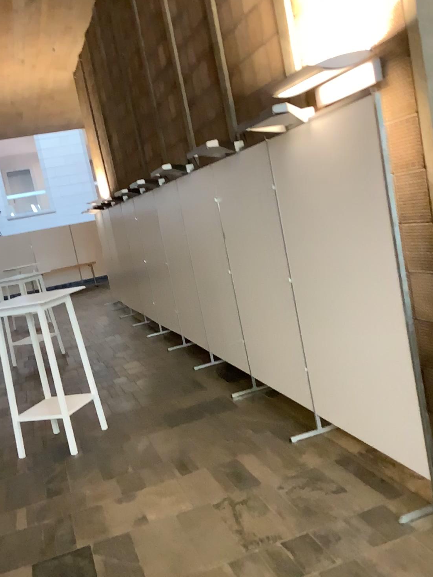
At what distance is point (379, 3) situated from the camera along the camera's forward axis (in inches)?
113

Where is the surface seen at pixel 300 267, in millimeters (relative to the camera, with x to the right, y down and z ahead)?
(507, -125, 3739)

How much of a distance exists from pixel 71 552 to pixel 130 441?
1.46 meters

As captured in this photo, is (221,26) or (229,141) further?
(221,26)

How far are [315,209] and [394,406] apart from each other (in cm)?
112

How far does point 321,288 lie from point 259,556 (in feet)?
4.83

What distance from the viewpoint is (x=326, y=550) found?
108 inches

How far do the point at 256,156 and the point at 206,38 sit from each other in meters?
1.53

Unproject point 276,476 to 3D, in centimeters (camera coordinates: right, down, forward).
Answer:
(35, 109, 357)

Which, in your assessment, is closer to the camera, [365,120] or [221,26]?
[365,120]

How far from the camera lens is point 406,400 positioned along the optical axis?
295cm

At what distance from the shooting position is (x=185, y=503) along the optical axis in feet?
11.4

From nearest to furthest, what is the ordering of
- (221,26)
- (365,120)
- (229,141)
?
(365,120) → (229,141) → (221,26)

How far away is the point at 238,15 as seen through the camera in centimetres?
434

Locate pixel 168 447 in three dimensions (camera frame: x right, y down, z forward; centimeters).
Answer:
(-34, 112, 438)

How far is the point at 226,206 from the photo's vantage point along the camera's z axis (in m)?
4.75

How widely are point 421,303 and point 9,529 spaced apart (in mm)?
2615

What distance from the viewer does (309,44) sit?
137 inches

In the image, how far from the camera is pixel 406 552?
2613mm

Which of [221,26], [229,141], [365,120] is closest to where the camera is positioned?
[365,120]

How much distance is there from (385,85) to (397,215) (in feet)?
2.03

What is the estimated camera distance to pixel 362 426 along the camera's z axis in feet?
11.4
